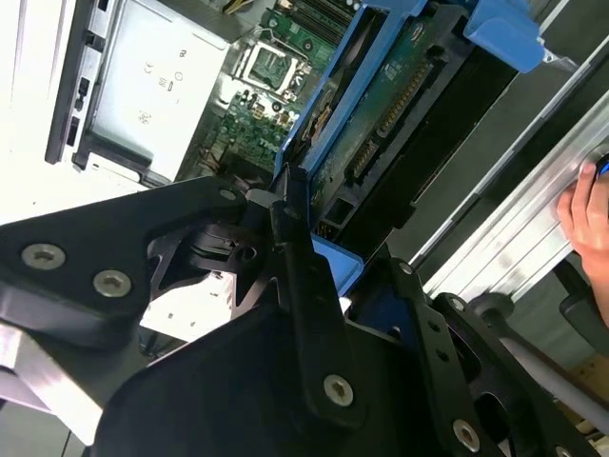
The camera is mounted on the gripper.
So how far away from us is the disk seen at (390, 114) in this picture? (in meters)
Approximately 0.112 m.

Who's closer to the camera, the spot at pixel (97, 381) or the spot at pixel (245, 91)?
The spot at pixel (97, 381).

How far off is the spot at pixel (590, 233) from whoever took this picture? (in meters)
Approximately 0.481 m.

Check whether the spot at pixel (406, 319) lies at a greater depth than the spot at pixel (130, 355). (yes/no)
Yes.

